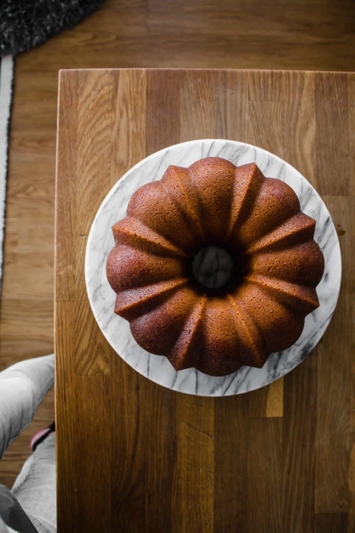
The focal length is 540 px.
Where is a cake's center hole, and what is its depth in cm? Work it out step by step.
Position in the image: (213, 267)
Endpoints: (207, 246), (219, 288)
Apparent size = sqrt((219 - 207)^2 + (288 - 246)^2) = 44 px
Actual size ≈ 5.1 cm
Depth = focal length * actual size / apparent size = 540 * 5.1 / 44 = 62.6 cm
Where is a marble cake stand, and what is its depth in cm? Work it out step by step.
Position in the image: (108, 296)
Endpoints: (128, 173), (291, 369)
Apparent size = sqrt((291 - 128)^2 + (369 - 173)^2) = 255 px
Actual size ≈ 30.6 cm
Depth = focal length * actual size / apparent size = 540 * 30.6 / 255 = 64.8 cm
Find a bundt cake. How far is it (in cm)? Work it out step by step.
Position in the image: (250, 248)
Endpoints: (165, 172), (264, 362)
Apparent size = sqrt((264 - 165)^2 + (362 - 172)^2) = 214 px
Actual size ≈ 23.3 cm
Depth = focal length * actual size / apparent size = 540 * 23.3 / 214 = 58.8 cm
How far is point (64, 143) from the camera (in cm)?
69.7
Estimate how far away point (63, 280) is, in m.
0.699
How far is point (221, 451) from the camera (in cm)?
70.8
